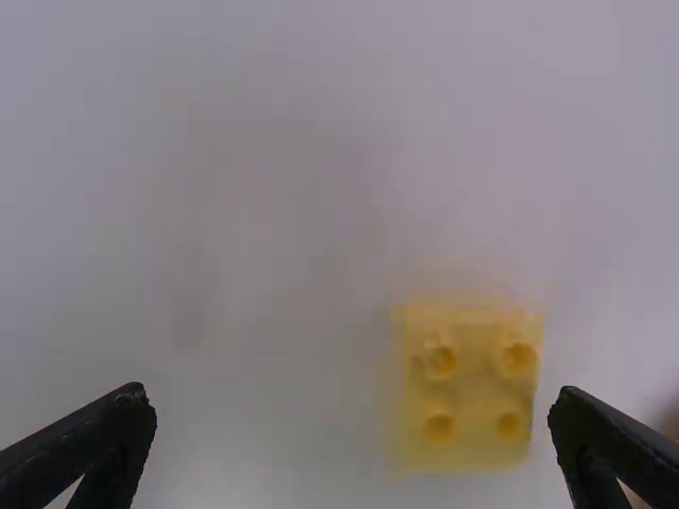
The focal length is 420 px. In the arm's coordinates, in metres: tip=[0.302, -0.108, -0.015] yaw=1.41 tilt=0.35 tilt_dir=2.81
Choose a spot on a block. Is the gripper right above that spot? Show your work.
Block: pixel (465, 360)
Spot straight below the gripper: (345, 374)
Offset right in the picture ≈ 0.027 m
Offset up in the picture ≈ 0.011 m
Picture right, in the arm's axes = (cos(yaw), sin(yaw)) = (cos(1.41), sin(1.41)) = (0.160, 0.987)
Picture up, in the arm's axes = (-sin(yaw), cos(yaw)) = (-0.987, 0.160)
Move = offset right · picture right + offset up · picture up = 0.027 · (0.160, 0.987) + 0.011 · (-0.987, 0.160) = (-0.007, 0.028) m
Goal = tip + move = (0.302, -0.108) + (-0.007, 0.028) = (0.295, -0.080) m
Length of the move = √((-0.007)² + 0.028²) = 0.029 m
Lined up (within 0.02 m)? 0.029 ≥ 0.02, so no
